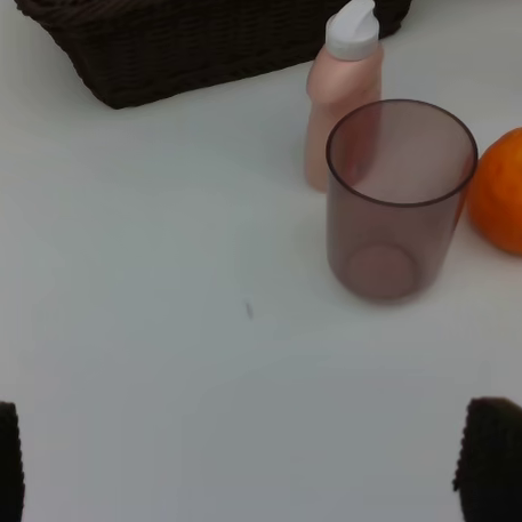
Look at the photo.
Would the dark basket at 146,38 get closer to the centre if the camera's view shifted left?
yes
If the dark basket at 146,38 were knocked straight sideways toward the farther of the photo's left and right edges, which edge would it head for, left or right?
right
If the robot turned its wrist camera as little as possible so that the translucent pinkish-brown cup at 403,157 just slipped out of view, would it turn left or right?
left
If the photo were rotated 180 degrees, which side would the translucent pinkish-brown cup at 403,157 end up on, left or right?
left
